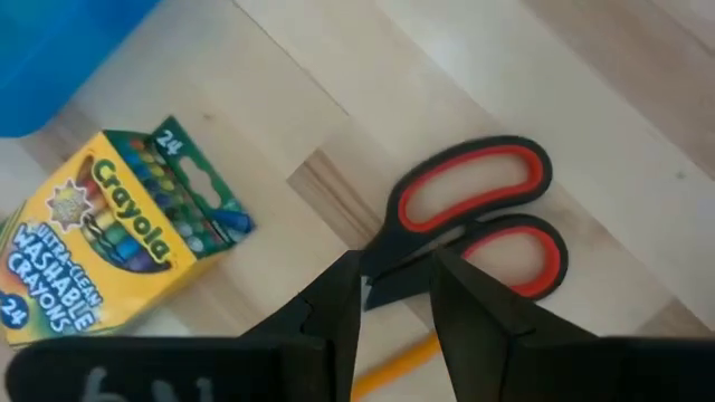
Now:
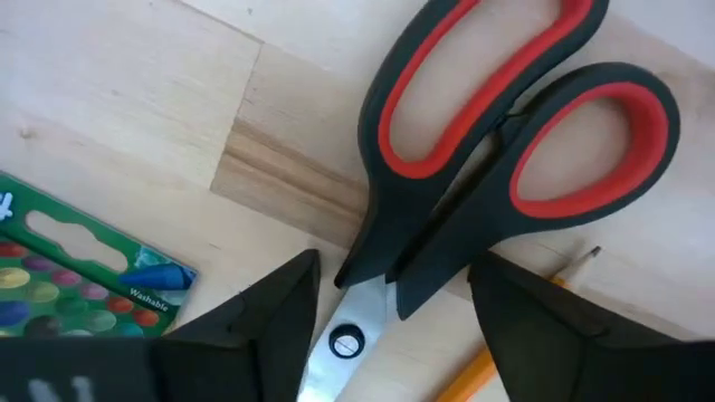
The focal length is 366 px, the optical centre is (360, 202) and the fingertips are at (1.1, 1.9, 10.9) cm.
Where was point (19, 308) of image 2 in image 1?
[165, 199]
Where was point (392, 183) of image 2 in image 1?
[397, 228]
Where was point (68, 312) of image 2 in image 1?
[185, 214]
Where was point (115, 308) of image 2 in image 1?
[204, 225]
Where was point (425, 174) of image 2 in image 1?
[417, 231]
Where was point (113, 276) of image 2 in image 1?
[208, 208]
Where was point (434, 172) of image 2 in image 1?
[422, 231]
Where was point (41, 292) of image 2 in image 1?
[177, 197]
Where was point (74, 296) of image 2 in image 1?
[188, 208]
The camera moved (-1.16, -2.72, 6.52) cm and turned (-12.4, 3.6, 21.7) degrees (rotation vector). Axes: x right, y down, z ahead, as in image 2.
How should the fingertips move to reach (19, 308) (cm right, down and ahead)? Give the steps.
Match in image 1: (165, 199)
Lens distortion: small
Without the rotation = (165, 199) rotated by (12.4, -3.6, -21.7) degrees = (132, 200)
Parallax in x = 132 − 19 = 113 px
Pixels from centre = 132 − 360 = -228 px
Depth = (focal length × move right − pixels from centre × move ahead) ÷ parallax = (366 × (-1.16) − (-228) × 6.52) ÷ 113 = (-424.56 − (-1486.56)) ÷ 113 = 1062 ÷ 113 = 9.4 cm
Right of the camera ≈ -8.9 cm
Down from the camera ≈ 2.8 cm
From the fingertips = (right, down, depth) − fingertips = (-8.9, 2.8, 9.4) − (1.1, 1.9, 10.9) = (-10.0, 0.9, -1.5) cm
Is that point where the fingertips would close? no
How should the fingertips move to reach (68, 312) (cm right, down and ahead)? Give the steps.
Match in image 1: (185, 214)
Lens distortion: small
Without the rotation = (185, 214) rotated by (12.4, -3.6, -21.7) degrees = (159, 206)
Parallax in y = 206 − 312 = -106 px
Pixels from centre = 206 − 202 = 4 px
Depth = (focal length × move down − pixels from centre × move ahead) ÷ parallax = (366 × (-2.72) − 4 × 6.52) ÷ (-106) = (-995.52 − 26.08) ÷ (-106) = -1021.6 ÷ (-106) = 9.6 cm
Right of the camera = (x − centre x) × depth ÷ focal length = (68 − 360) × 9.6 ÷ 366 = -7.7 cm
Down from the camera = (y − centre y) × depth ÷ focal length = (312 − 202) × 9.6 ÷ 366 = 2.9 cm
From the fingertips = (right, down, depth) − fingertips = (-7.7, 2.9, 9.6) − (1.1, 1.9, 10.9) = (-8.8, 1.0, -1.3) cm
Is that point where the fingertips would close? no
